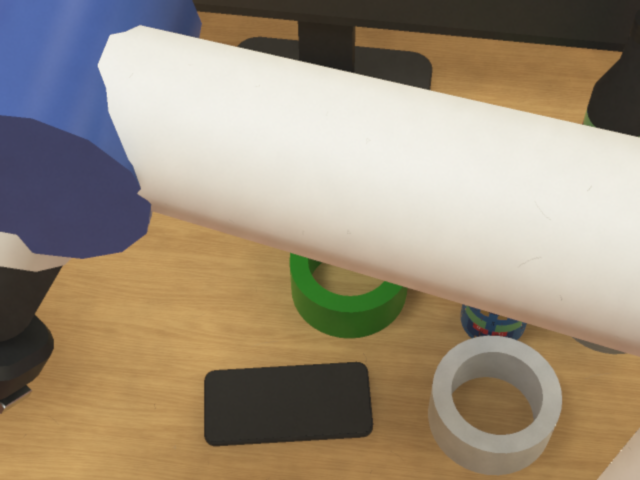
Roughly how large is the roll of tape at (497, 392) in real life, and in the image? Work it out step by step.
True size ≈ 11.7 cm
Edge pixels: (471, 470), (515, 340)
Size in pixels = √((515 - 471)² + (470 - 340)²) = 137 px
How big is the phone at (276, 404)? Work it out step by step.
True size ≈ 14.5 cm
Edge pixels: (204, 408), (370, 399)
Size in pixels = √((370 - 204)² + (408 - 399)²) = 166 px
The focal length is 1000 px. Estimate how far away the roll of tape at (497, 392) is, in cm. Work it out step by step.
Depth = focal length × true size / size in pixels = 1000 × 11.7 / 137 = 85.4 cm
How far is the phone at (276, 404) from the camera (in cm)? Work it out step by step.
Depth = focal length × true size / size in pixels = 1000 × 14.5 / 166 = 87.3 cm
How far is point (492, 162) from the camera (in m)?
0.33
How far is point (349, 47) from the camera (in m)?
1.01
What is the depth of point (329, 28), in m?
0.99
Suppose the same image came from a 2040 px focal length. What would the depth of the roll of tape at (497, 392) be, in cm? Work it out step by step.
Depth = focal length × true size / size in pixels = 2040 × 11.7 / 137 = 174.2 cm
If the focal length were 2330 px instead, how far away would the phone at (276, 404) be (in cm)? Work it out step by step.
Depth = focal length × true size / size in pixels = 2330 × 14.5 / 166 = 203.5 cm
